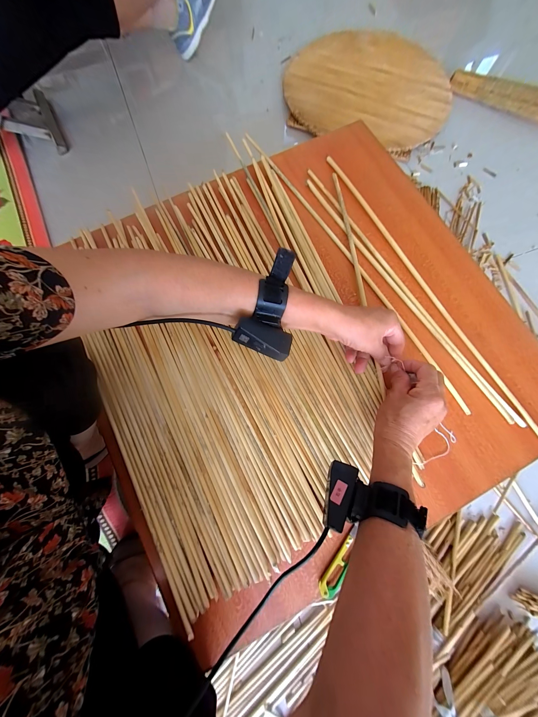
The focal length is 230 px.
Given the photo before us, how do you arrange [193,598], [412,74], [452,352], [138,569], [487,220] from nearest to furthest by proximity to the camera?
[193,598], [452,352], [138,569], [487,220], [412,74]

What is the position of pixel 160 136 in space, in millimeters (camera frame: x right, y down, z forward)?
(-515, -1051, 1090)

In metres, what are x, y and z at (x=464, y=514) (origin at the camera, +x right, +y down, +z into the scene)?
(0.461, 0.369, 0.545)

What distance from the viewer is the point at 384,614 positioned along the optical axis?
17.7cm

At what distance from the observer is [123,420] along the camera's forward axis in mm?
355

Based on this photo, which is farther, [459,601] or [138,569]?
[459,601]

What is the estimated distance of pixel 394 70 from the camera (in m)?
0.821

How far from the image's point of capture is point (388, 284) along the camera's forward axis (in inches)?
16.18

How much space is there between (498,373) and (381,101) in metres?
1.003

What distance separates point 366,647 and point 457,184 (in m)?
1.122

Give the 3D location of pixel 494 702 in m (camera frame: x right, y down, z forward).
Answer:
(0.444, 0.677, 0.453)

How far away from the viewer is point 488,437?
0.358 metres

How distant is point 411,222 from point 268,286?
35.8cm

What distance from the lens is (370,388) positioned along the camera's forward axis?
36.6 centimetres

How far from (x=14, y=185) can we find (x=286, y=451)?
1224 millimetres

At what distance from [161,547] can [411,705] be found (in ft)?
0.979

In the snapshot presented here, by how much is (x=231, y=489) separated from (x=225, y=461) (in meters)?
0.039

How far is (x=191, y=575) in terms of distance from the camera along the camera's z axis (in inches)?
12.45

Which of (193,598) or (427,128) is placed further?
(427,128)

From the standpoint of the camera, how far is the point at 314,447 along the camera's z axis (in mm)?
347

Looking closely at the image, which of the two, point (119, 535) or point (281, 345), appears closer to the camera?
point (281, 345)

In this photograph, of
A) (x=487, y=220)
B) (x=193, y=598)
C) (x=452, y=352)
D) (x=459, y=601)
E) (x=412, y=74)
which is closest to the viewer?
(x=193, y=598)

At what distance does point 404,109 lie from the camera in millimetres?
792
